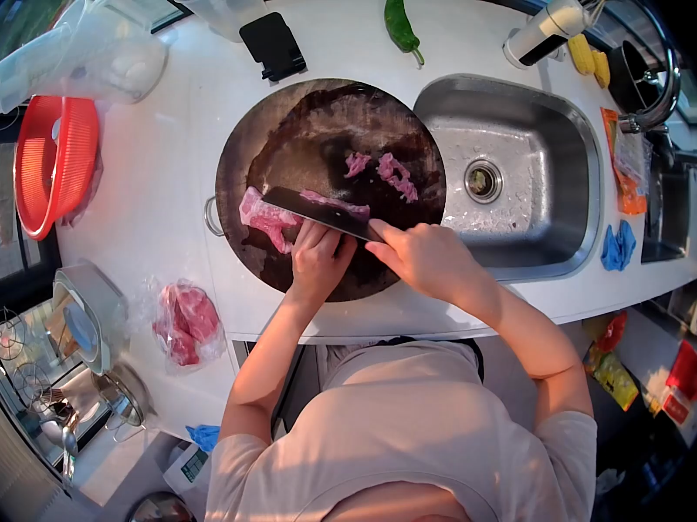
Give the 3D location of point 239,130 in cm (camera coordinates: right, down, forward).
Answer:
(-16.0, -19.7, 34.1)

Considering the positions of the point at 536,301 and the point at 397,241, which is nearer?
the point at 397,241

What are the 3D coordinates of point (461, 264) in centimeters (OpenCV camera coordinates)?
(11.4, 0.3, 25.4)

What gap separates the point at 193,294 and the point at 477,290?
45.8 centimetres

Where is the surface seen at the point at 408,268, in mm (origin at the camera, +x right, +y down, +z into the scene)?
(62, 8, 275)

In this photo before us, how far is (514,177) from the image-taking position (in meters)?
0.57

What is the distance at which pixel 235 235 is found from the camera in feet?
1.28

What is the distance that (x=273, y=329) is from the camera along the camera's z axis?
0.36 meters

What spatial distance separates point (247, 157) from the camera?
35.6 cm

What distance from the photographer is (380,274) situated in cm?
39.8

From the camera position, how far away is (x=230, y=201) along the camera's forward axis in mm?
374

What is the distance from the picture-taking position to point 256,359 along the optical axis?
1.143ft

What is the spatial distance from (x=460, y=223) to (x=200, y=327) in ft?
2.05

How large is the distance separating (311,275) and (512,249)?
0.57 m

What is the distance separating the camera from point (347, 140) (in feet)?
1.13

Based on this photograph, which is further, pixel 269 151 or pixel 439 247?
pixel 269 151

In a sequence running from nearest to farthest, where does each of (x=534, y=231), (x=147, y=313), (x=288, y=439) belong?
(x=288, y=439), (x=147, y=313), (x=534, y=231)

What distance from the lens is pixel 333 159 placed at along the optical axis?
13.78 inches

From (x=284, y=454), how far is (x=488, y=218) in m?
0.65

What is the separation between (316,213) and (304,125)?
0.14 meters

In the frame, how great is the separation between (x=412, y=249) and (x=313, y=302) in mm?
162

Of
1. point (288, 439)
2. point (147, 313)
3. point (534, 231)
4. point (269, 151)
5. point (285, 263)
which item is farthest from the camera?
point (534, 231)
